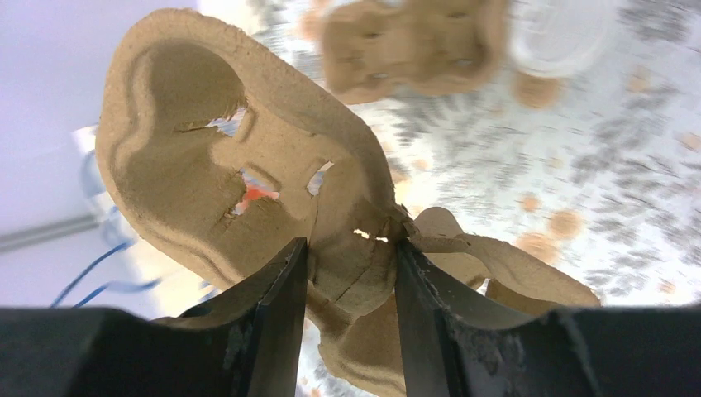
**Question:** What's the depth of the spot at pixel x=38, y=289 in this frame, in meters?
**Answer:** 0.70 meters

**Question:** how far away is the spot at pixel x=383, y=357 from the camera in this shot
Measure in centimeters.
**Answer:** 14 centimeters

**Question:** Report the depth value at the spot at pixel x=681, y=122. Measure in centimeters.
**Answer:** 28 centimeters

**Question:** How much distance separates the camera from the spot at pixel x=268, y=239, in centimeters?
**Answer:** 16 centimeters

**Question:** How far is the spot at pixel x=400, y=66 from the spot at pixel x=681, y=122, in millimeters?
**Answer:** 243 millimeters

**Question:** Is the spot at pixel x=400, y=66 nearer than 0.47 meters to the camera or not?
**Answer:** yep

